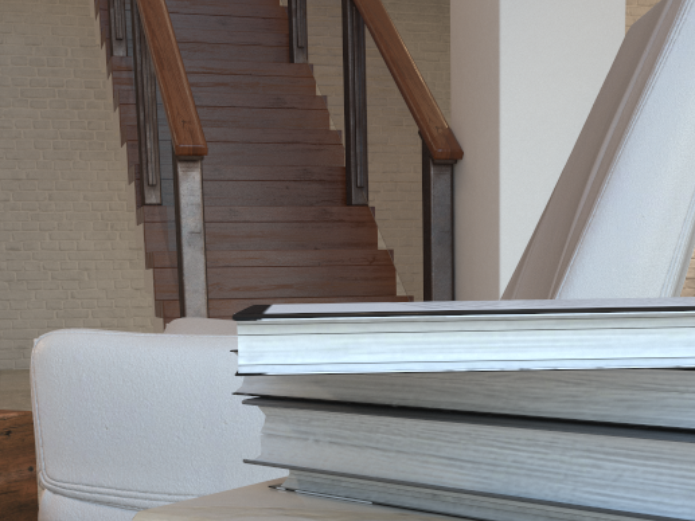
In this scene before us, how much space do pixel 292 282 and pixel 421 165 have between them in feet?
2.48

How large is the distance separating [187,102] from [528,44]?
1160 mm

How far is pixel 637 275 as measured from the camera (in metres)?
1.56

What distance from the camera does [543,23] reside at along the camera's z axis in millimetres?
3995

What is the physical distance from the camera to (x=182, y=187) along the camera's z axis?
4.07 meters

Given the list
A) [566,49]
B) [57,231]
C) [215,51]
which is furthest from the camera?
[57,231]

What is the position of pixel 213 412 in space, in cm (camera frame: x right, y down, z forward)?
(-16, 18, 137)

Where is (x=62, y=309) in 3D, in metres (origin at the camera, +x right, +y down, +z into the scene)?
(-2.20, 0.39, 9.24)

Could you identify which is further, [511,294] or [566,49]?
[566,49]

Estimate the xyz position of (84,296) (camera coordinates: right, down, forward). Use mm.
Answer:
(-2037, 288, 9291)

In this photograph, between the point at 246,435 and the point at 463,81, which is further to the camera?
the point at 463,81

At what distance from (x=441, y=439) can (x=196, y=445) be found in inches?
39.9

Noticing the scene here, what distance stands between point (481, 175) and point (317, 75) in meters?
2.04

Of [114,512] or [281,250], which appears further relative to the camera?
[281,250]

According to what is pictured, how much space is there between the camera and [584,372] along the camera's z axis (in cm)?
35

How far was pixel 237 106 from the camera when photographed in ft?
19.2

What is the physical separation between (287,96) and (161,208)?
1356mm

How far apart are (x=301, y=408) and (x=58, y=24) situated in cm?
931

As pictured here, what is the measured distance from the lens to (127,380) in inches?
54.0

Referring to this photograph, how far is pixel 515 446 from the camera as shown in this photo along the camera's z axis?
1.20 feet

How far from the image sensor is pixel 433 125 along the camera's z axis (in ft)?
14.3

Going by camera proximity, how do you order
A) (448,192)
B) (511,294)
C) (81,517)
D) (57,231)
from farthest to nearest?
(57,231), (448,192), (511,294), (81,517)

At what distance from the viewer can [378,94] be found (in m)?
5.01
